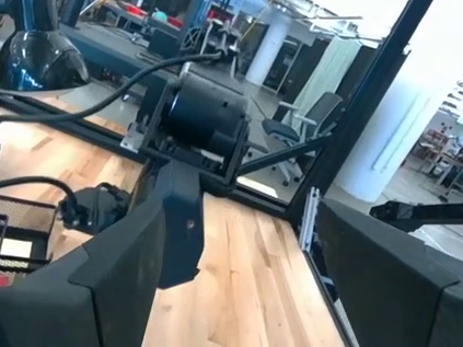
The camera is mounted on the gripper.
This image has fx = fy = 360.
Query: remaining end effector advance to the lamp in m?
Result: 0.371 metres
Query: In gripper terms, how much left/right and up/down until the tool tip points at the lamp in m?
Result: left: 0.232 metres / up: 0.006 metres
